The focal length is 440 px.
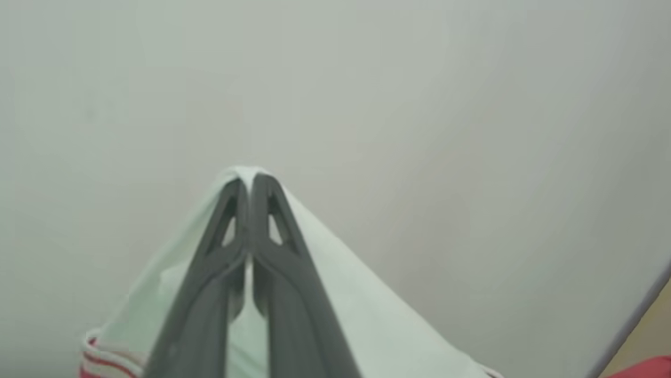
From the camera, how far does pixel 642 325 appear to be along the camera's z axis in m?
1.310

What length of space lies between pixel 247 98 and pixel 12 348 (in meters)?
0.418

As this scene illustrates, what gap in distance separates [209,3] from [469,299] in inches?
28.69

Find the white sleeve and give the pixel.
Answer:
(385, 373)

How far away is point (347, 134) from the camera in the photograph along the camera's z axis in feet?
1.996

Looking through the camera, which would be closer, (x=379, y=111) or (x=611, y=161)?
(x=379, y=111)

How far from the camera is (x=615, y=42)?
0.807 meters

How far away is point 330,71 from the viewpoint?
55.6 centimetres

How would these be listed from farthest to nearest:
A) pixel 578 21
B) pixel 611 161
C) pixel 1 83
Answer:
pixel 611 161, pixel 578 21, pixel 1 83

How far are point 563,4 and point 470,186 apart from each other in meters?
0.304

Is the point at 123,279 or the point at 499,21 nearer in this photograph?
the point at 123,279

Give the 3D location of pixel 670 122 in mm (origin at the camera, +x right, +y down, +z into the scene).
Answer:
(673, -137, 1001)

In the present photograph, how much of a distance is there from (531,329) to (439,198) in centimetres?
51.0

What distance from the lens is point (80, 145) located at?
423mm

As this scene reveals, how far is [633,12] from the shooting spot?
793 millimetres

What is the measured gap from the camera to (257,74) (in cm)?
50.5

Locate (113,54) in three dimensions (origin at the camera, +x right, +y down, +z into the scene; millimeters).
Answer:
(-228, -141, 410)

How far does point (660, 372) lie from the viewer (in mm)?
348
